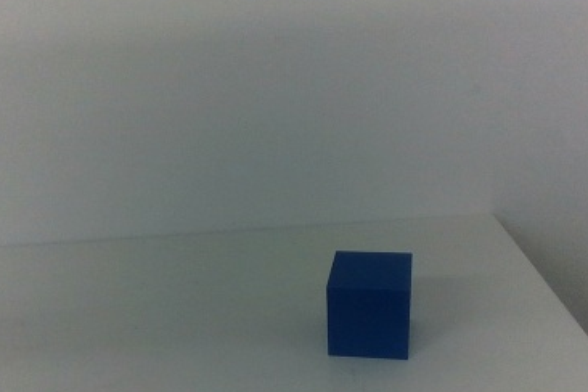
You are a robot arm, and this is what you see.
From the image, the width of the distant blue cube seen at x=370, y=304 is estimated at 5 cm.
